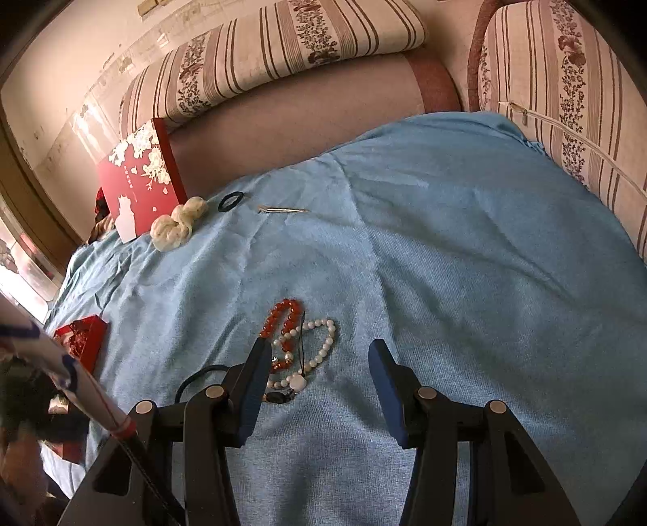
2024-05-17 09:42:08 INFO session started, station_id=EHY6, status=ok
Q1. Is the cream scrunchie at 178,227 nearer the camera than the blue cloth at 465,263 is? True or false?
A1. False

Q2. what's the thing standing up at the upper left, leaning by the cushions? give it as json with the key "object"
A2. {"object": "red card or box with white flowers on it"}

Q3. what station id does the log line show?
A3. the station id in the log line is EHY6.

Q4. Of the spot at 424,385 and the point at 283,209, which one is farther from the camera?
A4. The point at 283,209

Q5. How far from the camera would you say the spot at 471,111 is? A rough figure will do.
A5. 38 centimeters

Q6. Between the spot at 245,126 and the spot at 322,310, which is nearer the lens?
A6. The spot at 322,310

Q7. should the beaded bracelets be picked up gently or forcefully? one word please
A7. gently

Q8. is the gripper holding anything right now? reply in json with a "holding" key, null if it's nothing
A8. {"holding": null}

